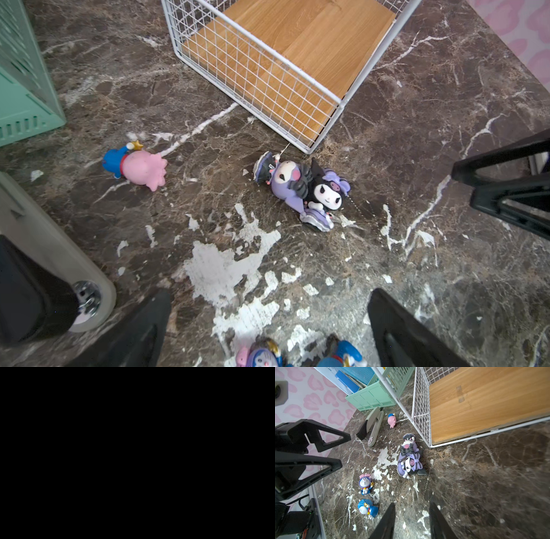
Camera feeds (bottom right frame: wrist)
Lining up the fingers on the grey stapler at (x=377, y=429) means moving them 5.1 inches left and 0.1 inches up.
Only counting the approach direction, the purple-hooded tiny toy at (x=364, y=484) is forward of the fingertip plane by 4.9 inches.
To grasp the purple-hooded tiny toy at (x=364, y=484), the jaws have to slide left.
